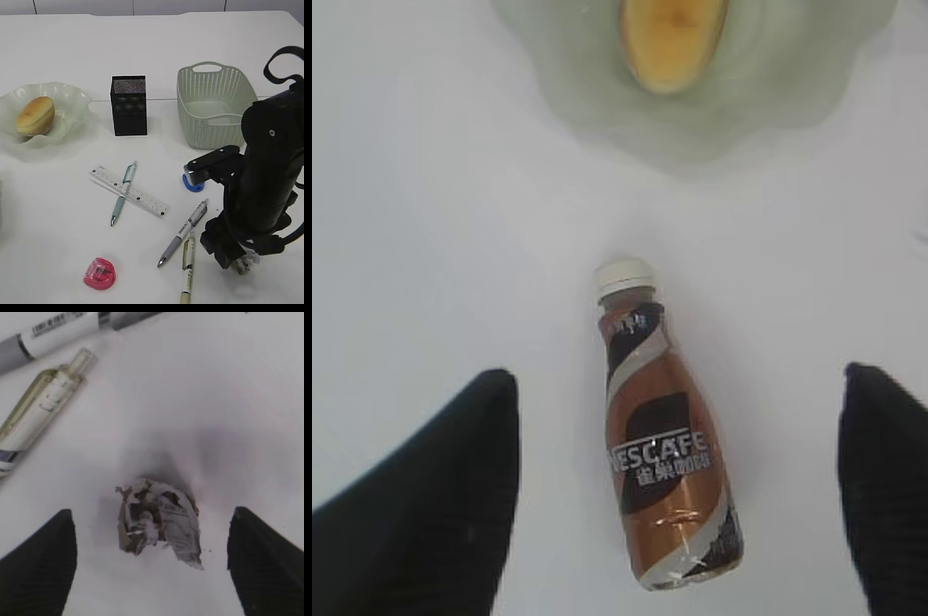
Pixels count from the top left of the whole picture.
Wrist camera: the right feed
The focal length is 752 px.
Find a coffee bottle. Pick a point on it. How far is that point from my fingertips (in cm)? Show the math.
Where the fingertips would meet: at (679, 421), depth: about 12.0 cm
Coffee bottle: at (664, 463), depth: about 36.9 cm
Forward = object depth - fingertip depth = 36.9 - 12.0 = 24.9 cm
Right of the fingertips: about -0.2 cm
Down from the fingertips: about 8.6 cm
Distance = sqrt(forward^2 + right^2 + down^2) = sqrt(24.9^2 + (-0.2)^2 + 8.6^2) = 26.3 cm
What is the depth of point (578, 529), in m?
0.42
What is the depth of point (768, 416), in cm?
43.1
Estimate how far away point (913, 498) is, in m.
0.09
